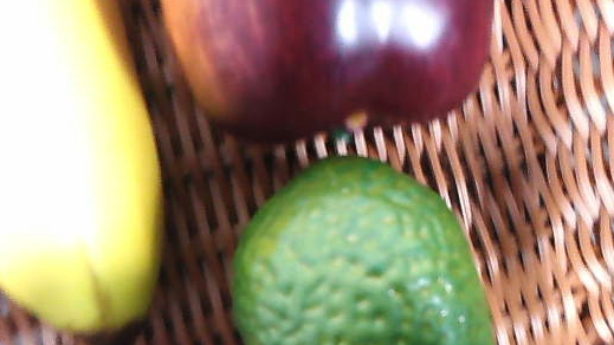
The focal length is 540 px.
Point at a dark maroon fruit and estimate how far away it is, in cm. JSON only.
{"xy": [336, 33], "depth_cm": 8.7}
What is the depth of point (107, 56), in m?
0.108
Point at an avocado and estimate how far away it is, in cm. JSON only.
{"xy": [364, 342], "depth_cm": 8.2}
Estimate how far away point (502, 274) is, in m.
0.157
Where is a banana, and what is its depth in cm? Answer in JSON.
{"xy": [63, 151], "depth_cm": 10.1}
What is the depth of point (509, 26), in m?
0.148
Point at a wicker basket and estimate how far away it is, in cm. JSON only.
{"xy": [607, 187], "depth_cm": 13.8}
